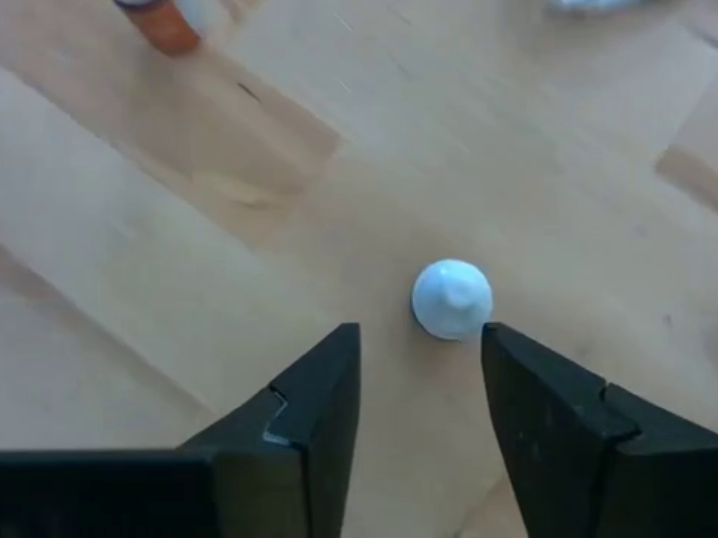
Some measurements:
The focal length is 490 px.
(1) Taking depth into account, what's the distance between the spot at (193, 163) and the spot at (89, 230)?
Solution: Around 3.7 centimeters
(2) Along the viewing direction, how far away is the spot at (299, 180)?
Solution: Around 14.8 centimeters
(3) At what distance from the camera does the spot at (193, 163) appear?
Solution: Around 15.1 centimeters
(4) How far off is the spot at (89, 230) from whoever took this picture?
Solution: Around 15.0 centimeters
